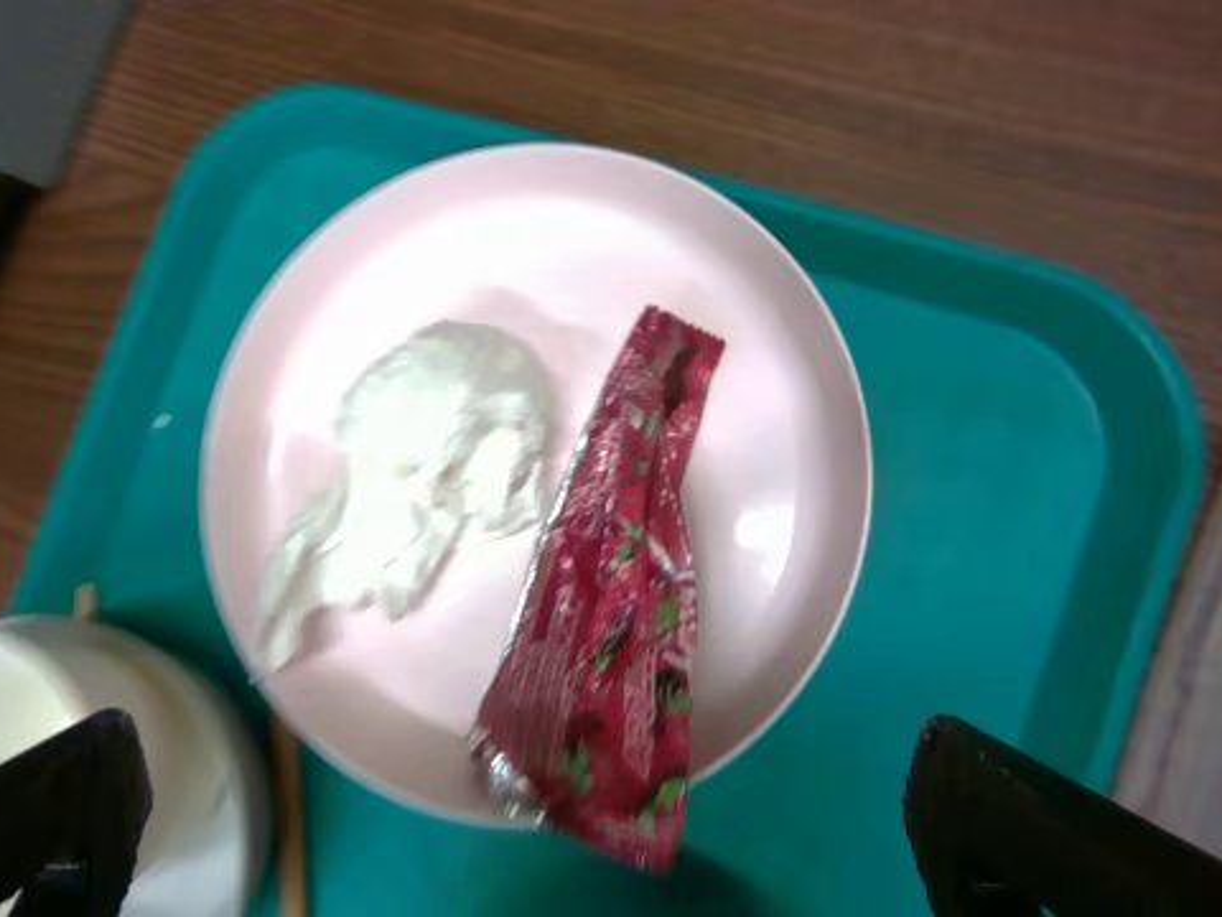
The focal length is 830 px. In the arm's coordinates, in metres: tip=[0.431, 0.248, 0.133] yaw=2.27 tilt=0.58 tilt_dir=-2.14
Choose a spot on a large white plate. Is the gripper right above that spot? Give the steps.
Large white plate: pixel (737, 332)
Where the gripper would land: (610, 652)
Offset right in the picture ≈ 0.033 m
Offset up in the picture ≈ 0.084 m
Picture right, in the arm's axes = (cos(yaw), sin(yaw)) = (cos(2.27), sin(2.27)) = (-0.644, 0.765)
Picture up, in the arm's axes = (-sin(yaw), cos(yaw)) = (-0.765, -0.644)
Move = offset right × picture right + offset up × picture up = 0.033 × (-0.644, 0.765) + 0.084 × (-0.765, -0.644) = (-0.086, -0.029) m
Target = tip + move = (0.431, 0.248) + (-0.086, -0.029) = (0.345, 0.219) m
Length of the move = √((-0.086)² + (-0.029)²) = 0.091 m
Lined up (within 0.02 m)? 0.091 ≥ 0.02, so no
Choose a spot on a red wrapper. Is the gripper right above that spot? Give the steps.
Red wrapper: pixel (604, 599)
Where the gripper would land: (610, 652)
Offset right in the picture ≈ -0.002 m
Offset up in the picture ≈ 0.013 m
Picture right, in the arm's axes = (cos(yaw), sin(yaw)) = (cos(2.27), sin(2.27)) = (-0.644, 0.765)
Picture up, in the arm's axes = (-sin(yaw), cos(yaw)) = (-0.765, -0.644)
Move = offset right × picture right + offset up × picture up = -0.002 × (-0.644, 0.765) + 0.013 × (-0.765, -0.644) = (-0.009, -0.010) m
Target = tip + move = (0.431, 0.248) + (-0.009, -0.010) = (0.422, 0.238) m
Length of the move = √((-0.009)² + (-0.010)²) = 0.013 m
Lined up (within 0.02 m)? 0.013 < 0.02, so yes
